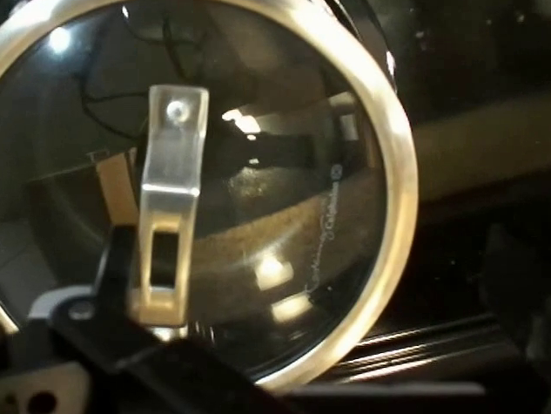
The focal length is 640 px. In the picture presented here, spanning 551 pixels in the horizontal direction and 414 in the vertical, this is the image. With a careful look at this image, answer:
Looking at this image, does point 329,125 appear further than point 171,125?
Yes

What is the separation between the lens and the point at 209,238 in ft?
0.773

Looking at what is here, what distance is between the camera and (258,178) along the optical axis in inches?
9.10

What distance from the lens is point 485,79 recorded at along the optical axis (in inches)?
14.22

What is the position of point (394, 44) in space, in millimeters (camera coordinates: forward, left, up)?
(348, -62, 86)

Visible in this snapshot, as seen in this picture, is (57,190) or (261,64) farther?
(57,190)

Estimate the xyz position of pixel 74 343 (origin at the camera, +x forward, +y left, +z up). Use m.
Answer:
(0.105, 0.034, -0.023)

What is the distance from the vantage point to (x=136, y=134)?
0.230 m

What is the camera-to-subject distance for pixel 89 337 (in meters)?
0.105

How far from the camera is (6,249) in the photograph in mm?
238

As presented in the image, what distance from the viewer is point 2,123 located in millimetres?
220

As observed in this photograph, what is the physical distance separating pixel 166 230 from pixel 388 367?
10.35 inches

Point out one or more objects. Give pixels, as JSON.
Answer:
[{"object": "see-through lid", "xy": [264, 223]}]

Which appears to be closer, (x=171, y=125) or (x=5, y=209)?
(x=171, y=125)

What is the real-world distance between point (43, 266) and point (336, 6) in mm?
173

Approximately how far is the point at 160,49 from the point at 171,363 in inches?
5.78

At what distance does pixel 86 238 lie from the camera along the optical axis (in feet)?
0.816
